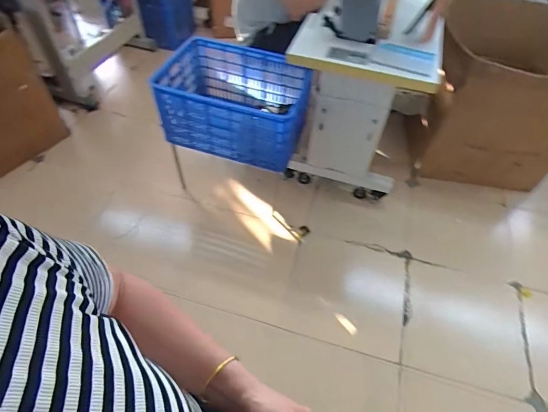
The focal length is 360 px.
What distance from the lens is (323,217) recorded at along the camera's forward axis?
6.766 feet

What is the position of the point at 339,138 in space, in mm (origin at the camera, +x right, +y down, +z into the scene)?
(307, -312, 1660)

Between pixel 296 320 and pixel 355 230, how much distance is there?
782 millimetres

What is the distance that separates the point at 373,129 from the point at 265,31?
2.338ft

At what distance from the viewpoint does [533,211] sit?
6.402 ft

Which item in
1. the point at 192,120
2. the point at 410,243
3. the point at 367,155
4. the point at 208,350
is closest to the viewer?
the point at 208,350

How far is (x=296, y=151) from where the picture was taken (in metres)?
1.81

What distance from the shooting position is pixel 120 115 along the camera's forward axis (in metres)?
2.22

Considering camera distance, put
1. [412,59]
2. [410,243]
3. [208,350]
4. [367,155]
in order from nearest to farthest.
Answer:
[208,350], [412,59], [367,155], [410,243]

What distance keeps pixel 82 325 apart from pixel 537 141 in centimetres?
199.7

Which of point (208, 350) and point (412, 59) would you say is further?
point (412, 59)

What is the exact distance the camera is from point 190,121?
1467mm

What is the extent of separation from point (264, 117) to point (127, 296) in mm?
997

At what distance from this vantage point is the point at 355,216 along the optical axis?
6.509ft

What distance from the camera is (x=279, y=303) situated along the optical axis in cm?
147.7

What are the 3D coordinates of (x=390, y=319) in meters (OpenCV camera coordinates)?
(0.484, 0.471, 1.477)

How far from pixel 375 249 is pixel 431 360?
0.52m

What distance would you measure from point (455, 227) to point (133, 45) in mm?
2446

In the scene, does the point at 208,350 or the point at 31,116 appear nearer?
the point at 208,350

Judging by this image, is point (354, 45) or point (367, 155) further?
point (367, 155)

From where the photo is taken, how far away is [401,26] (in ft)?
4.51

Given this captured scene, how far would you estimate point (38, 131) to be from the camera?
67.31 inches

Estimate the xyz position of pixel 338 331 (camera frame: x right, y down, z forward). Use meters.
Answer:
(0.259, 0.500, 1.422)
